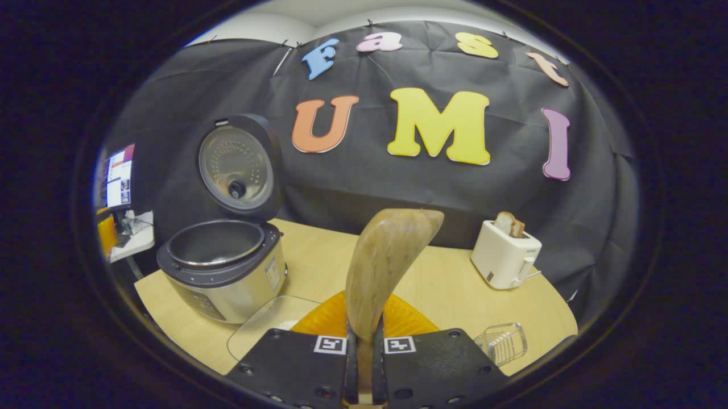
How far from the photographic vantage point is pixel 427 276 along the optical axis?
460 mm

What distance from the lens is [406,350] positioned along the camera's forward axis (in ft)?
0.203

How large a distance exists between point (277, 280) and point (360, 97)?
2.602 ft

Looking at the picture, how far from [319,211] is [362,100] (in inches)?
22.67

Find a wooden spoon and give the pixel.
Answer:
[387, 261]

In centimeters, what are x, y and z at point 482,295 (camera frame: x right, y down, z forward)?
(30.7, 21.1, 36.4)

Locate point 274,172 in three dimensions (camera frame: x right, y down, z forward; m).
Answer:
(-0.154, -0.101, 0.299)

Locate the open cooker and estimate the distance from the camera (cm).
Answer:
(222, 273), 19.6 cm

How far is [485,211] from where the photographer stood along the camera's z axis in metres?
0.524

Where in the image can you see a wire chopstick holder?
[503, 341]

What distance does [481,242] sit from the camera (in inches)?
19.57

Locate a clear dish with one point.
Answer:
(265, 326)

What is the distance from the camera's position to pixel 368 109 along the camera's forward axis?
61.6 cm

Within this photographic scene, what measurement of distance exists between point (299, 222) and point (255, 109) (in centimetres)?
83.2

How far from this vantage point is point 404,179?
0.620m

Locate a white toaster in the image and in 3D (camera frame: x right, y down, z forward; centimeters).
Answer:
(505, 255), at (35.6, 9.3, 34.9)

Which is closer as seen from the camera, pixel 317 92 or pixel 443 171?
pixel 443 171

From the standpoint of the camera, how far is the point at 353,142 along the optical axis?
66.9 centimetres

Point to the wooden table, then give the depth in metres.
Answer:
[443,283], 0.429 metres

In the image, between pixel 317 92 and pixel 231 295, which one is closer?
pixel 231 295

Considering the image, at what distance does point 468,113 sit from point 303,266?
0.750m

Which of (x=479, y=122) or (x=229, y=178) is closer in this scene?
(x=229, y=178)

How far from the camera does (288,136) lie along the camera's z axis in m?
0.778
